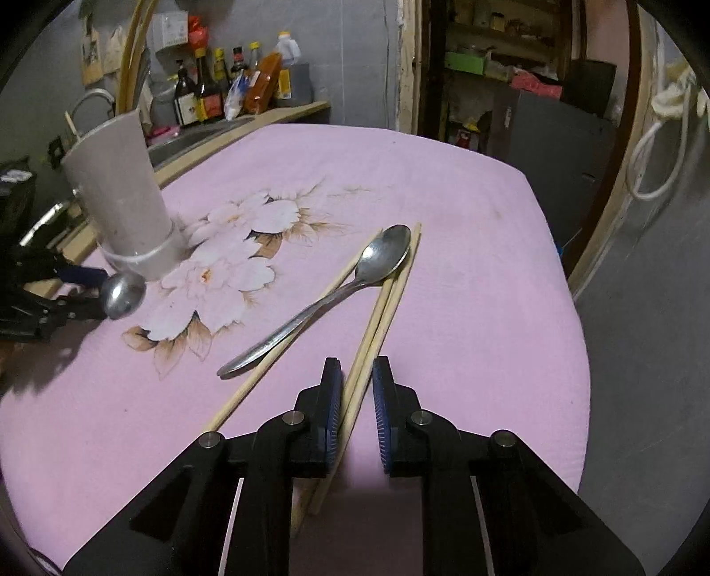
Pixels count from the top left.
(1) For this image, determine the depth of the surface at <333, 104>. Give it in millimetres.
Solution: 670 millimetres
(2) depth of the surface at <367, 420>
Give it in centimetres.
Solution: 11.4 centimetres
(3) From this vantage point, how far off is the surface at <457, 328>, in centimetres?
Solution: 14.3 centimetres
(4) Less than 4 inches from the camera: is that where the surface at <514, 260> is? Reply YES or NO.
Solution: NO
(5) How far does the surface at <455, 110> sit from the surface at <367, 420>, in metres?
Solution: 2.041 metres
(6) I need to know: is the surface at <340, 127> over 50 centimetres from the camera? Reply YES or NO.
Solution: NO
